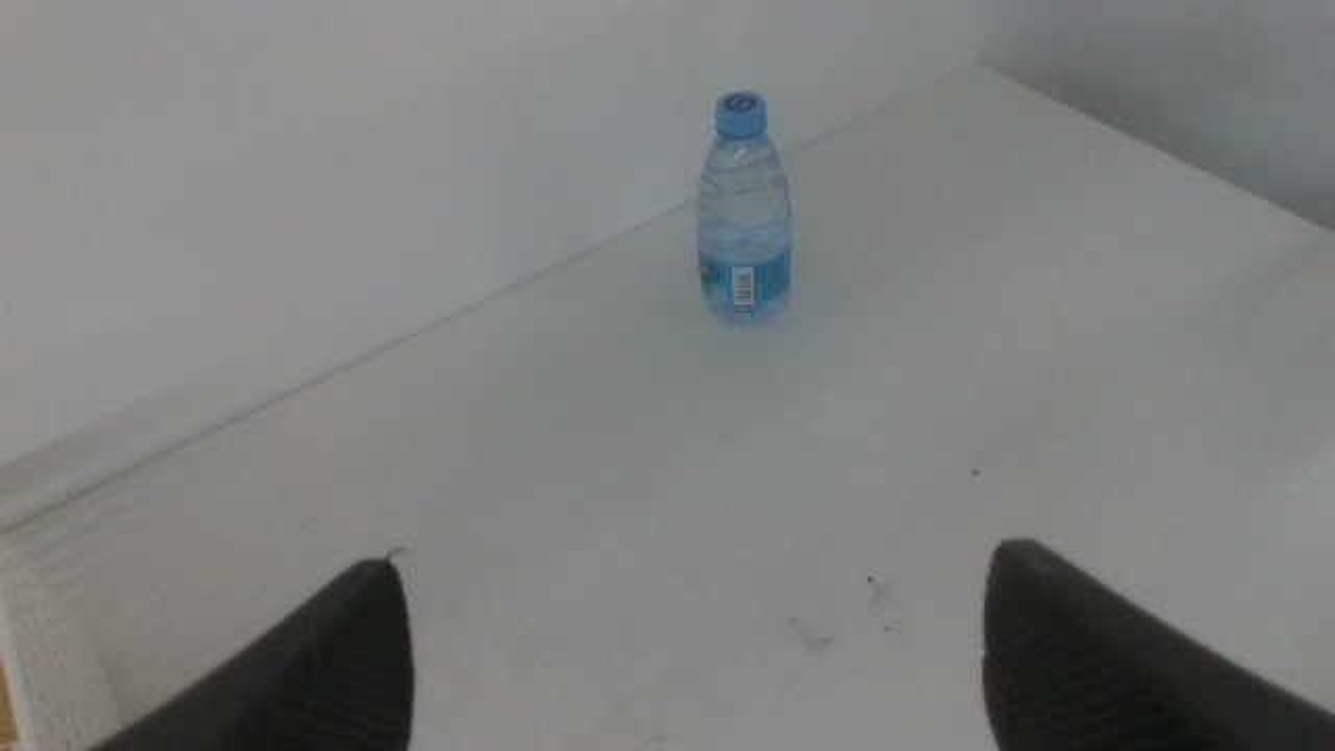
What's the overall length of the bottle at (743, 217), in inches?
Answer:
around 6.4 in
